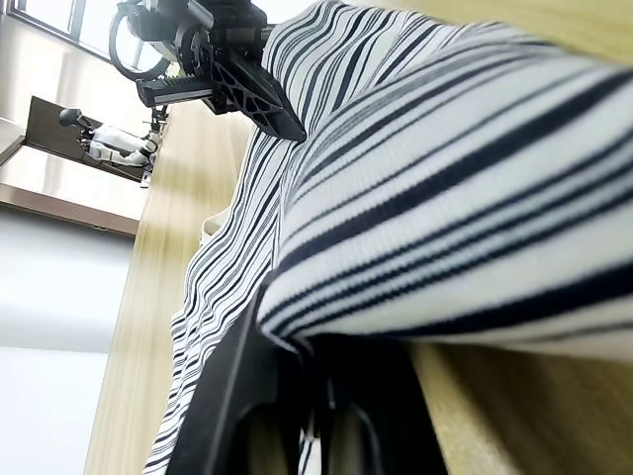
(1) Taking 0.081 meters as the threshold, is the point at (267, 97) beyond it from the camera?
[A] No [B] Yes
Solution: B
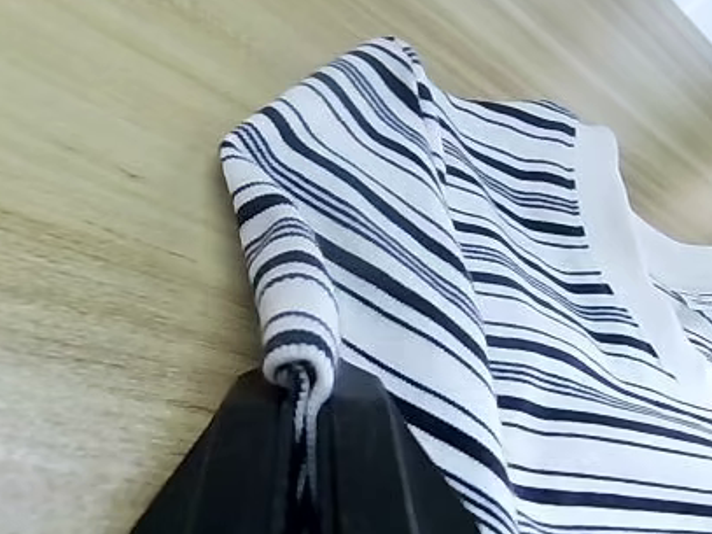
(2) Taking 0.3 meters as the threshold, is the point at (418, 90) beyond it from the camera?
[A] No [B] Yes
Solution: A
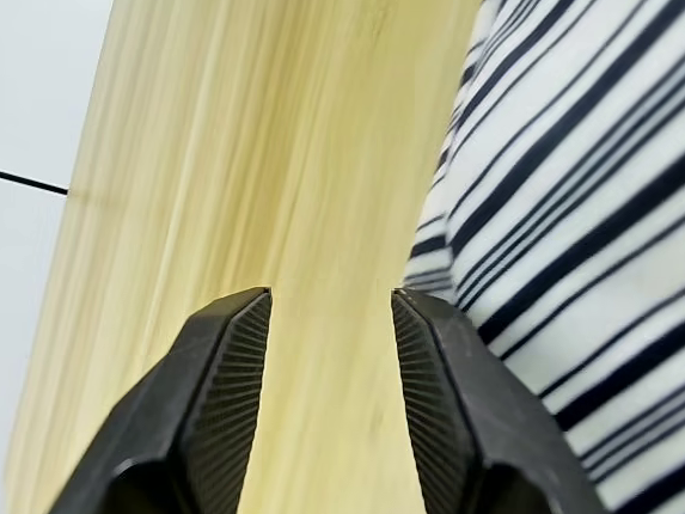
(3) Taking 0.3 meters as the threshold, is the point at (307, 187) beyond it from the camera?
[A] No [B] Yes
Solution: A
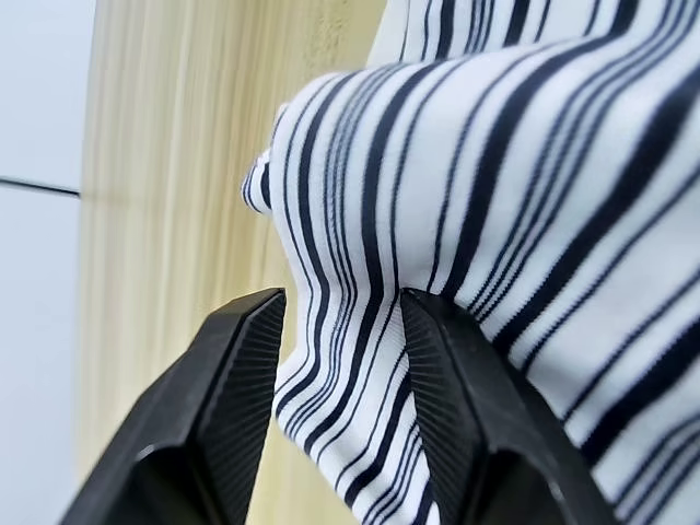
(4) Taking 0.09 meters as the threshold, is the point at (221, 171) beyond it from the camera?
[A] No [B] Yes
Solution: B
